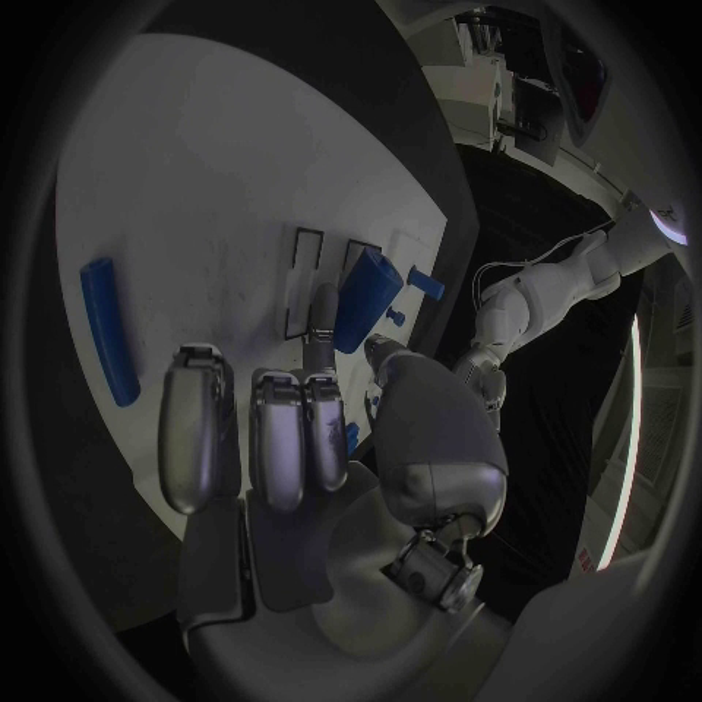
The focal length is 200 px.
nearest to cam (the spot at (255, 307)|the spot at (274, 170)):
the spot at (274, 170)
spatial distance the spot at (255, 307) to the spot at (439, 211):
10.5 in
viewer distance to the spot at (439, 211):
9.3 in
